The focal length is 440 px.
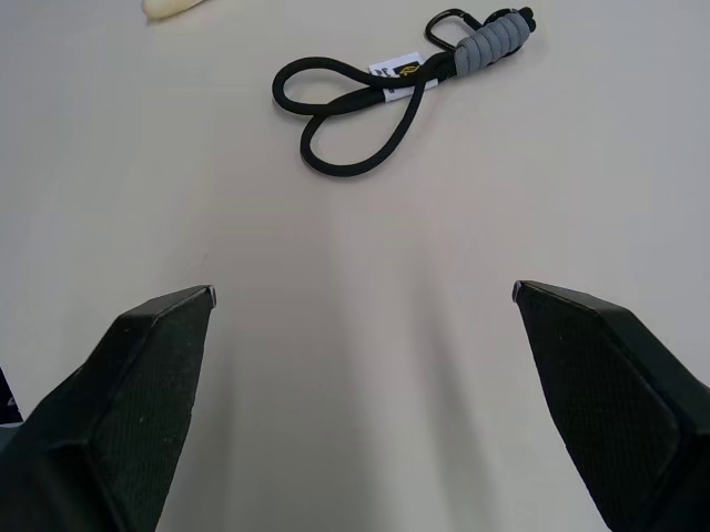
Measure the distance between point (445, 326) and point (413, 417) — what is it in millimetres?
36

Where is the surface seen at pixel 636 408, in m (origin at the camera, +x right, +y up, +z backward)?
(0.042, -0.021, -0.063)

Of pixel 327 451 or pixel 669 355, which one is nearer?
pixel 669 355

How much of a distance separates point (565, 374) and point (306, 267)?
0.396 feet

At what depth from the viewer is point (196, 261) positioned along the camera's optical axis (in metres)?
0.192

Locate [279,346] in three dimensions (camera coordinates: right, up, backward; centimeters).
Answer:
(-2.7, -3.1, -17.0)

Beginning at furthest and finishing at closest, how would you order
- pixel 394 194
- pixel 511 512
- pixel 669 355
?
pixel 394 194
pixel 511 512
pixel 669 355

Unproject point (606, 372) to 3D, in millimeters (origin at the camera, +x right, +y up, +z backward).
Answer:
(41, -17, -69)

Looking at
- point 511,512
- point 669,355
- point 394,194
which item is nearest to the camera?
point 669,355

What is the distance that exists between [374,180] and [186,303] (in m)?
0.132

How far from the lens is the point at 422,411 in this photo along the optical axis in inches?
6.08

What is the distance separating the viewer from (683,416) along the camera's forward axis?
56mm

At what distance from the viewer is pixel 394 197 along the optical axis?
19.6 cm

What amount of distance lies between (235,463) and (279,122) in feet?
0.525

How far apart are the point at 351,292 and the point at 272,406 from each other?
53 mm

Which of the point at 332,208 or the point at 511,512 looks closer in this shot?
the point at 511,512

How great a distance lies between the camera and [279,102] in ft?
0.699

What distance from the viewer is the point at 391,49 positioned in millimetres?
230

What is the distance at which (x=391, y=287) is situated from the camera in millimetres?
177

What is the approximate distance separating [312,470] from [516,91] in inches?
7.71

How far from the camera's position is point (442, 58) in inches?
8.31

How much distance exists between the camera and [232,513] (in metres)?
0.139

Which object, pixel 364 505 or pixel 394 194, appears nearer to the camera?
pixel 364 505
